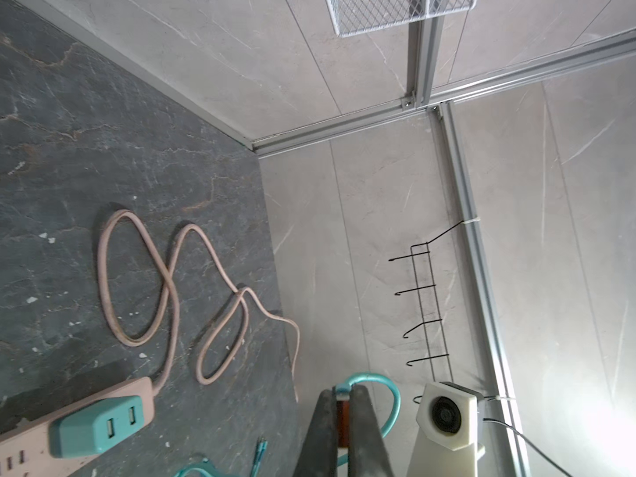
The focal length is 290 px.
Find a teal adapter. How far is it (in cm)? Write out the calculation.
Position in the image: (97, 427)
Edges: (87, 406), (107, 449)
Apparent size = sqrt((107 - 87)**2 + (449 - 406)**2) = 47 px
Real size ~ 3.5 cm
Distance from the camera = focal length * real size / apparent size = 290 * 3.5 / 47 = 21.6 cm
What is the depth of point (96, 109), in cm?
33.2
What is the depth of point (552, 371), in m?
0.649
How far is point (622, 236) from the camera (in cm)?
62.4
